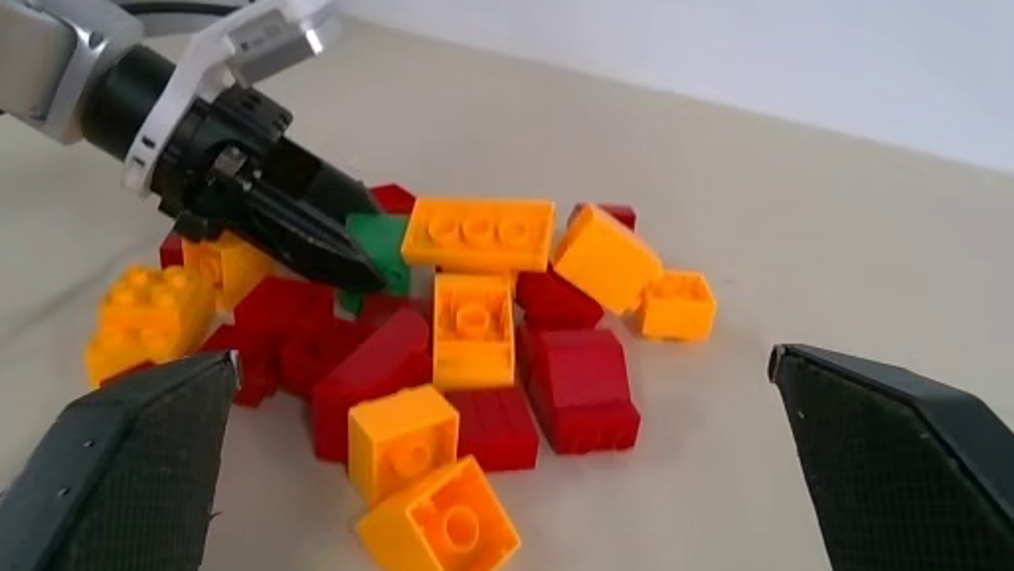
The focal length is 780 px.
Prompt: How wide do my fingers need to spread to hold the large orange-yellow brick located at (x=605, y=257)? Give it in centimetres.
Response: Roughly 4.2 cm.

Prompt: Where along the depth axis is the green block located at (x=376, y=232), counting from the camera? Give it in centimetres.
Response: Roughly 35.0 cm.

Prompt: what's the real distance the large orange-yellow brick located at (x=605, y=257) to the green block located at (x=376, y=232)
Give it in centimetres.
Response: Roughly 10.2 cm.

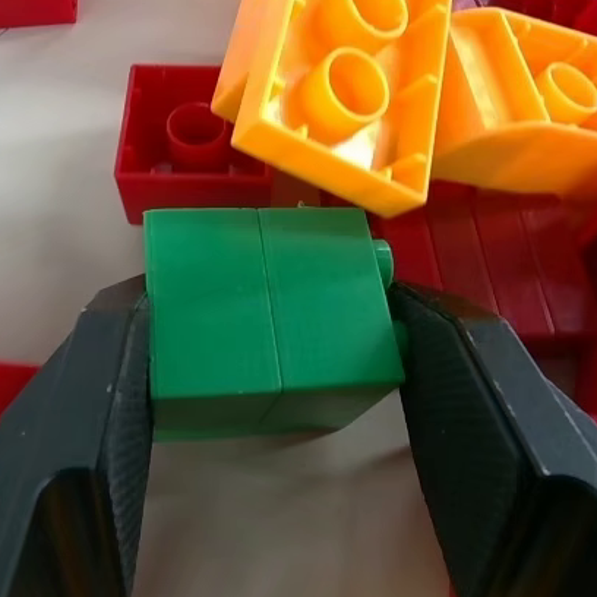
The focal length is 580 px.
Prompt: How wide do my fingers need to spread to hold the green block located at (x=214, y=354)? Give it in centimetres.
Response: Roughly 1.8 cm.

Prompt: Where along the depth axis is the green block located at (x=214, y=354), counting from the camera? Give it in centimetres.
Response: Roughly 8.5 cm.

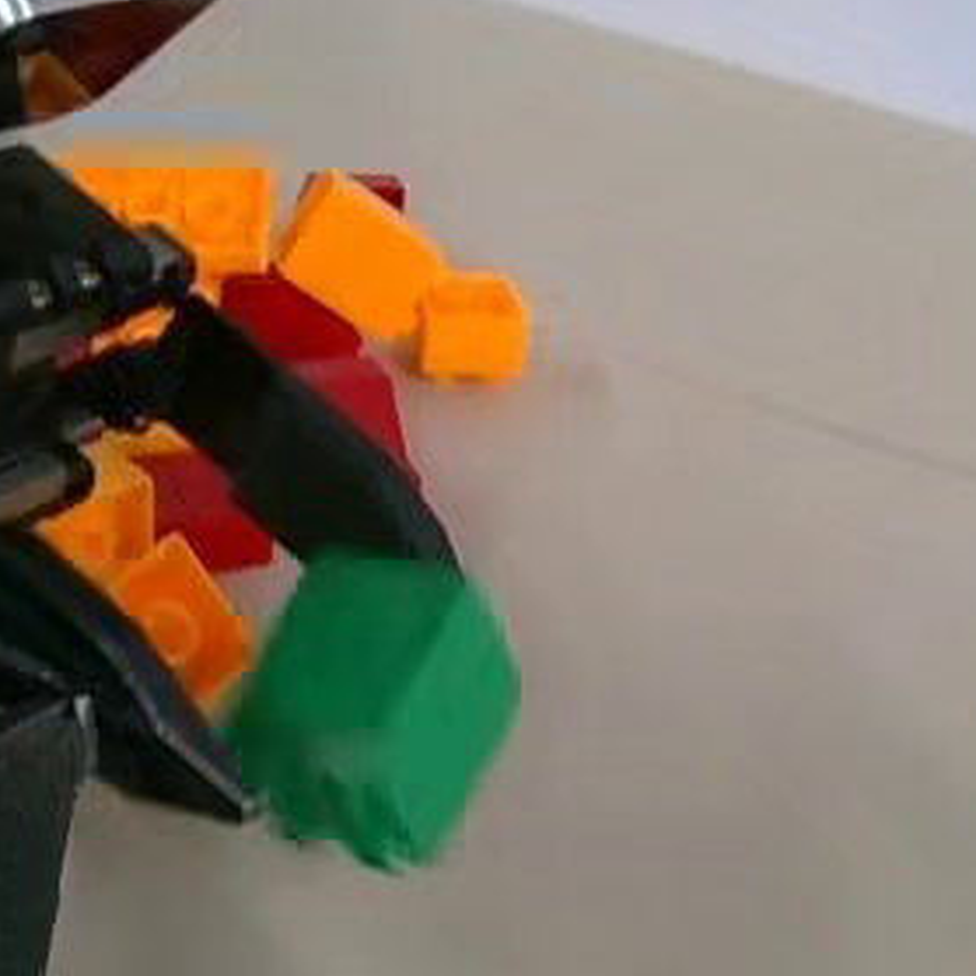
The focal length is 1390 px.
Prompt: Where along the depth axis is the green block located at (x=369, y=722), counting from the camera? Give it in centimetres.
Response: Roughly 21.0 cm.

